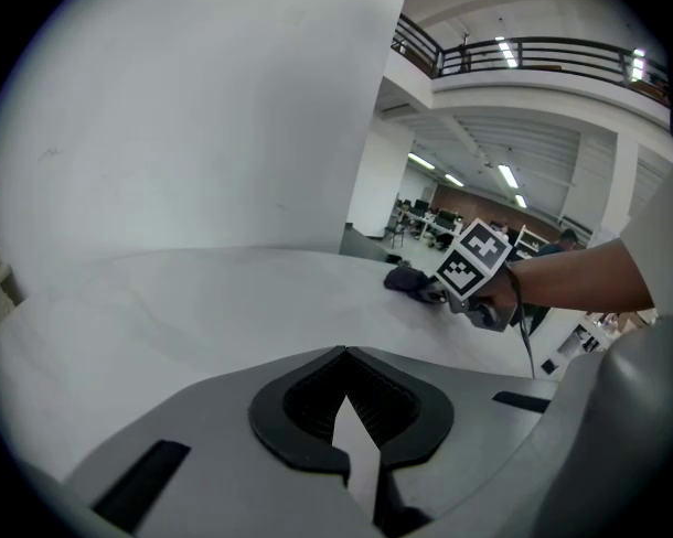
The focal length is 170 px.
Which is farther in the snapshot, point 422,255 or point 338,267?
point 422,255

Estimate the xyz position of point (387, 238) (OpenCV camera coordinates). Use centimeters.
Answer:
(136.2, -80.8, 426.9)

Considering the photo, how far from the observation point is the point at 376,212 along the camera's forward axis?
3742 millimetres

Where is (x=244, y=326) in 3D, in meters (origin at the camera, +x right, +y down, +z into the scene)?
(-0.121, 0.076, 0.199)

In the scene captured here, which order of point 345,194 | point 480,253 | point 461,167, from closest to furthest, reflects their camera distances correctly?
point 480,253, point 345,194, point 461,167

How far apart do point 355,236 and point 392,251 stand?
0.967 metres

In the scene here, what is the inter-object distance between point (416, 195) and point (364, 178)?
237.1cm

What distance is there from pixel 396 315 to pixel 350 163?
0.351m

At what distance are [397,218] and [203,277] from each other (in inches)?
178.60

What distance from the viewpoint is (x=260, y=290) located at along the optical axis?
264mm

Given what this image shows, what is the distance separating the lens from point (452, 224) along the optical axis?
12.583 feet

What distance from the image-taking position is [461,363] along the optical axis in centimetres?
20.7

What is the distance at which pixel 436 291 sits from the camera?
0.282 meters

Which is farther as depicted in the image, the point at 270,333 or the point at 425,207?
the point at 425,207

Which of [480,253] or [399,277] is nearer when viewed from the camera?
[480,253]

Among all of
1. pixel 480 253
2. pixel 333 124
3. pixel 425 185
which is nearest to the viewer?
pixel 480 253

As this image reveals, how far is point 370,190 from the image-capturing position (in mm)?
3362

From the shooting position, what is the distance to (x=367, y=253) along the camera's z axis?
2.630 m

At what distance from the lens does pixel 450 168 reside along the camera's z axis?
3.967 meters

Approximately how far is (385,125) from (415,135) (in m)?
0.919

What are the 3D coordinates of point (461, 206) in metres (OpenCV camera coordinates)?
(3.987, -1.992, 4.353)

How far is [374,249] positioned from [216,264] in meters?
2.703

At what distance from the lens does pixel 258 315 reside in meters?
0.221
